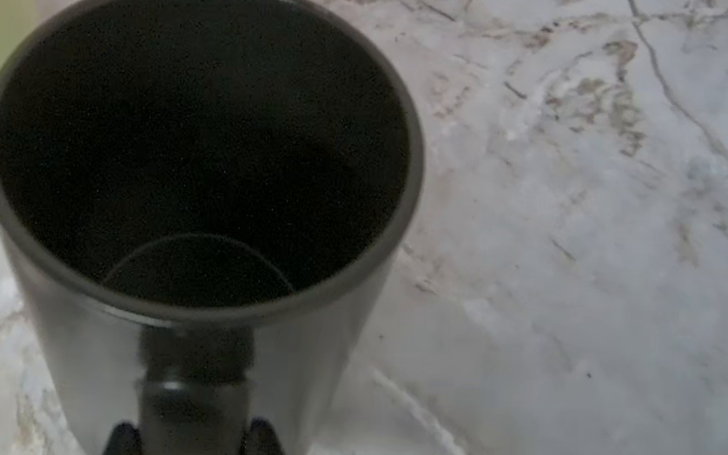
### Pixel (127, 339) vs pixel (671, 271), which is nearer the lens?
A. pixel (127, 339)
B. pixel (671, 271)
A. pixel (127, 339)

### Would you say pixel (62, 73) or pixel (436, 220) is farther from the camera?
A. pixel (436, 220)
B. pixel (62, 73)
A. pixel (436, 220)

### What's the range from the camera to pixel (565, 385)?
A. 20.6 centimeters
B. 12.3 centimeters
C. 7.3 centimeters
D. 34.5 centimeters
A. 20.6 centimeters

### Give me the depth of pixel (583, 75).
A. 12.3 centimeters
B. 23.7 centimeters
B. 23.7 centimeters

